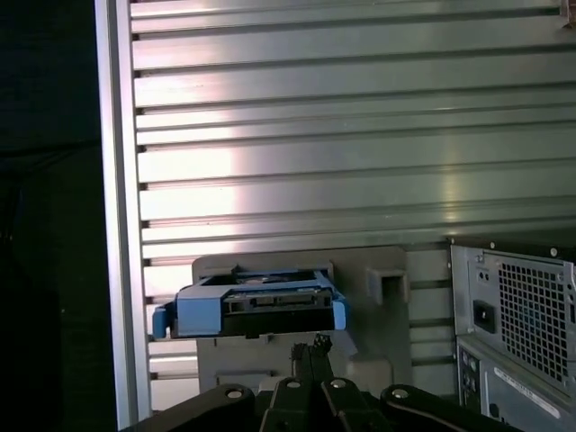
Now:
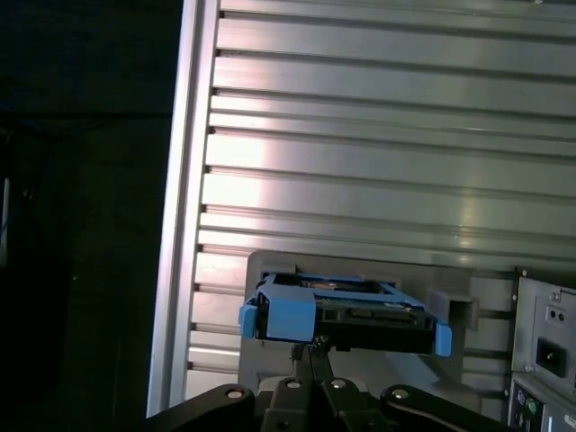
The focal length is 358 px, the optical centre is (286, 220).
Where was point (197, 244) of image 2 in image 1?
[143, 259]
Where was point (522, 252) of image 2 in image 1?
[451, 221]
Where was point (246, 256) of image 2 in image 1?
[190, 263]
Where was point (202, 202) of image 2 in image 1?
[141, 218]
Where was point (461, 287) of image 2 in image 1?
[398, 263]
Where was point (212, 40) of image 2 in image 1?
[129, 62]
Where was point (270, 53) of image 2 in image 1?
[188, 67]
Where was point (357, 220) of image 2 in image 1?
[291, 214]
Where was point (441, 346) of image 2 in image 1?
[336, 321]
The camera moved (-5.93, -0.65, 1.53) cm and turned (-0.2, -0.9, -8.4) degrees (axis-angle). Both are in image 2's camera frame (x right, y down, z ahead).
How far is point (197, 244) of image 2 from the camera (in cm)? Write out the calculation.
In image 1: (143, 259)
Lens distortion: small
Without the rotation = (143, 259) rotated by (0.2, 0.9, 8.4) degrees = (145, 237)
Disparity in x = 145 - 197 = -52 px
Pixels from centre = 145 - 286 = -141 px
Depth = (focal length * move right - pixels from centre * move ahead) / disparity = (358 * (-5.93) - (-141) * 1.53) / (-52) = (-2122.94 - (-215.73)) / (-52) = -1907.21 / (-52) = 36.7 cm
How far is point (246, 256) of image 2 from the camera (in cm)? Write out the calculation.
In image 1: (190, 263)
Lens distortion: small
Without the rotation = (190, 263) rotated by (0.2, 0.9, 8.4) degrees = (191, 248)
Disparity in x = 191 - 246 = -55 px
Pixels from centre = 191 - 286 = -95 px
Depth = (focal length * move right - pixels from centre * move ahead) / disparity = (358 * (-5.93) - (-95) * 1.53) / (-55) = (-2122.94 - (-145.35)) / (-55) = -1977.59 / (-55) = 36.0 cm
